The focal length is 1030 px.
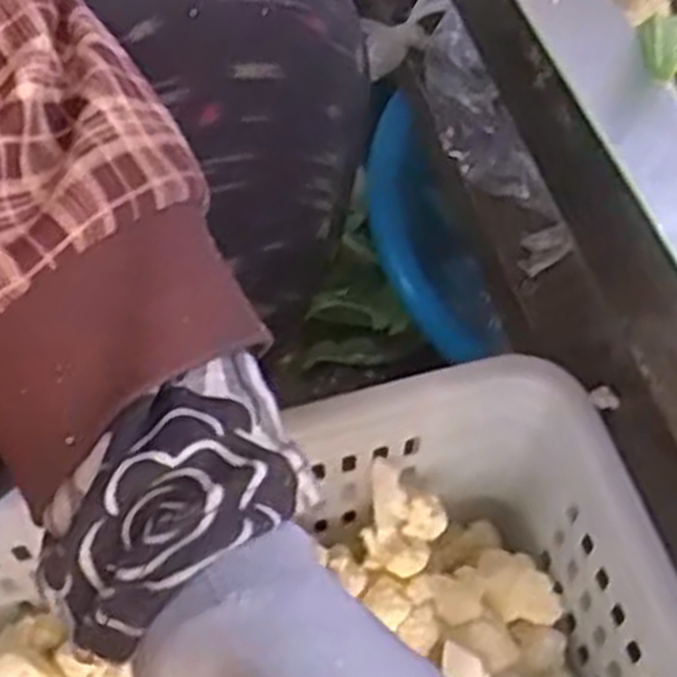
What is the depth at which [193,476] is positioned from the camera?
0.232m

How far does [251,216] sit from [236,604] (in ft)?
0.518

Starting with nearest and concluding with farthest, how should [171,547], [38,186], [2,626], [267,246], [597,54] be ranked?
[171,547], [38,186], [597,54], [267,246], [2,626]

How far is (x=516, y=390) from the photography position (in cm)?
46.9

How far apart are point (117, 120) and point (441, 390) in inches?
9.80

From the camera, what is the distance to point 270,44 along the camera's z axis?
1.029ft

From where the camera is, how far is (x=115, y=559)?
0.227 meters

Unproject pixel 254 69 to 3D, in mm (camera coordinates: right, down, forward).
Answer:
(-26, -84, 314)

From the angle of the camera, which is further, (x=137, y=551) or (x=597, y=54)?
(x=597, y=54)

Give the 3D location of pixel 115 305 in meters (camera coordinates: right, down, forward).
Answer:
(-0.054, -0.008, 0.245)

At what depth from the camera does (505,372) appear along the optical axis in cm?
47.0

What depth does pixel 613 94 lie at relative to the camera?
0.298 metres

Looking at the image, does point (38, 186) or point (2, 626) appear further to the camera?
point (2, 626)

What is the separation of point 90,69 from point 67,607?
0.138m

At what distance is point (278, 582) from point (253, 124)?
15.8cm

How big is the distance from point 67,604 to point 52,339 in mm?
61

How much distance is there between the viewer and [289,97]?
1.063ft

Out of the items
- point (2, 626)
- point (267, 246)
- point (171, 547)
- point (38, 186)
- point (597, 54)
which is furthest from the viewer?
point (2, 626)

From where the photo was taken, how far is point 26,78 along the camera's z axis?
254mm

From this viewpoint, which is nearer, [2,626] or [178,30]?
[178,30]

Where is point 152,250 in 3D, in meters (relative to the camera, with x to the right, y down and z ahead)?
(-0.047, -0.022, 0.255)

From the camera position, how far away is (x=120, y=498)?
0.228 m

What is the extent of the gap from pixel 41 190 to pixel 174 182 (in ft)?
0.115
